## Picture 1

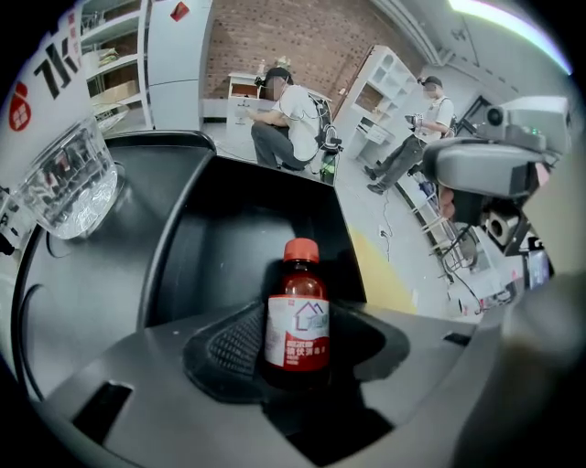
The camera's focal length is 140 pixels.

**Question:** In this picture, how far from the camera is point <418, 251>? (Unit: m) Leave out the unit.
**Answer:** 1.55

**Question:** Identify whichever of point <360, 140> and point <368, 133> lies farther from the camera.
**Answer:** point <360, 140>

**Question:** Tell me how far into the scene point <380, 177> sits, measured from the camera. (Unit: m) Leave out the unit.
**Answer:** 2.13

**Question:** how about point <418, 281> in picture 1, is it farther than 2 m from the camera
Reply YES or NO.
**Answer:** NO

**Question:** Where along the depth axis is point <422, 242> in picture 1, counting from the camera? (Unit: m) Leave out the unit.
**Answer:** 1.72

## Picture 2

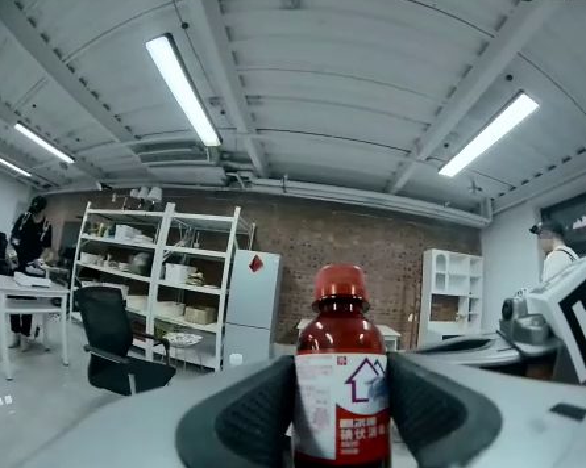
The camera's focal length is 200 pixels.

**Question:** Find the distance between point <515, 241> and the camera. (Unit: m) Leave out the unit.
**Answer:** 1.83

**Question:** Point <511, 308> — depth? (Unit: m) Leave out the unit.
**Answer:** 0.10

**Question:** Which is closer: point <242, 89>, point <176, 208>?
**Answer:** point <242, 89>

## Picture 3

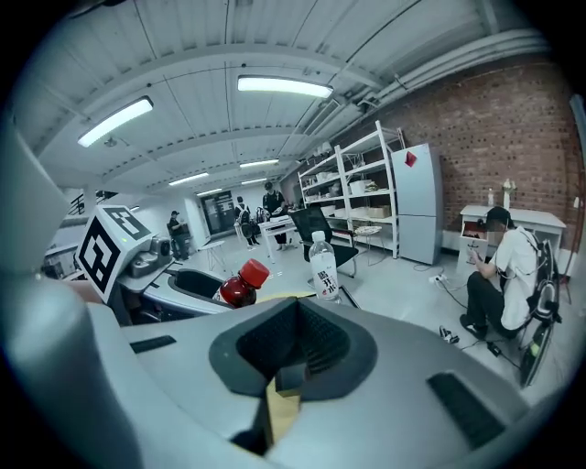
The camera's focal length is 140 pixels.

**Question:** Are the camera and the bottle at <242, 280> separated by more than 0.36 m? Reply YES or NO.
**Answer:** NO

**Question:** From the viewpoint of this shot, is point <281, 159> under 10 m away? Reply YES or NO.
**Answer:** YES

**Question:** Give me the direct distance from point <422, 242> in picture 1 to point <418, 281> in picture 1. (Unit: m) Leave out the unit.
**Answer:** 0.84

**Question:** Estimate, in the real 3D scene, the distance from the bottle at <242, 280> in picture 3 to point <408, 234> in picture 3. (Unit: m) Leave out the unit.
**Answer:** 2.16

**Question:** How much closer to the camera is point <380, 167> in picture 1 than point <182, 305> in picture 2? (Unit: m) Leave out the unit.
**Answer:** 0.51

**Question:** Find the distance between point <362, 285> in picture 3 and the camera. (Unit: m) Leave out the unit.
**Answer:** 1.53

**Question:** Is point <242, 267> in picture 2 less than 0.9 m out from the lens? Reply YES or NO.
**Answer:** NO

